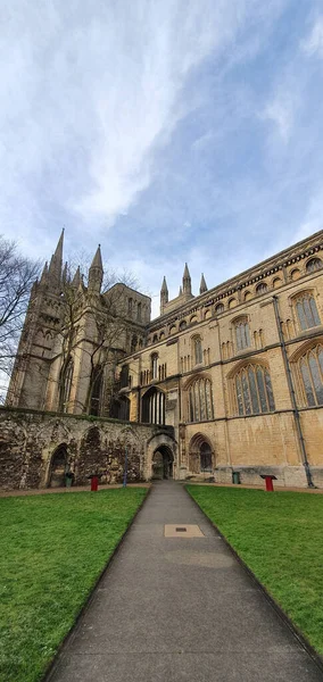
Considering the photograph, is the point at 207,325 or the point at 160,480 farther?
the point at 207,325

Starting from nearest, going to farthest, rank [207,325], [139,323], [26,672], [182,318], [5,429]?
[26,672] → [5,429] → [207,325] → [182,318] → [139,323]

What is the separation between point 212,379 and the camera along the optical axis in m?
22.5

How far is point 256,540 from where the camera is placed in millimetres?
5641

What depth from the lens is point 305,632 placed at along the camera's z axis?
274 centimetres

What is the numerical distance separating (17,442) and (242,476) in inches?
536

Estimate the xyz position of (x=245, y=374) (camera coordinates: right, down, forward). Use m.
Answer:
(6.18, 2.48, 21.06)

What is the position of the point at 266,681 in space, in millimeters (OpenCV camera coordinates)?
(835, 2703, 2262)

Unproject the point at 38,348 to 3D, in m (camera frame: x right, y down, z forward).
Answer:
(-17.47, 1.05, 40.34)

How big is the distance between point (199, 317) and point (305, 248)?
1208 centimetres

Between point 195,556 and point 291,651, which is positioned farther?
point 195,556

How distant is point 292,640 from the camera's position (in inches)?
108

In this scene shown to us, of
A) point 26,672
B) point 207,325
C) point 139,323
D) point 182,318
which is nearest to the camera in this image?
point 26,672

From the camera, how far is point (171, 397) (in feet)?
82.2

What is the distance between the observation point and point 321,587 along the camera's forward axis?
3732mm

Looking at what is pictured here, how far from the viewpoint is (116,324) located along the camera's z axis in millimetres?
31281

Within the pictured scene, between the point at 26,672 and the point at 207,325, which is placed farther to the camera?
the point at 207,325

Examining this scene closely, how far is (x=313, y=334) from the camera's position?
17.9 meters

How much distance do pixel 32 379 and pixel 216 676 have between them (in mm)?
40341

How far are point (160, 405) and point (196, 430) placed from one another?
574 cm

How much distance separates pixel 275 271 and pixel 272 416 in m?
14.1

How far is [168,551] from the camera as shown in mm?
5379

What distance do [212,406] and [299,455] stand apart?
742 cm
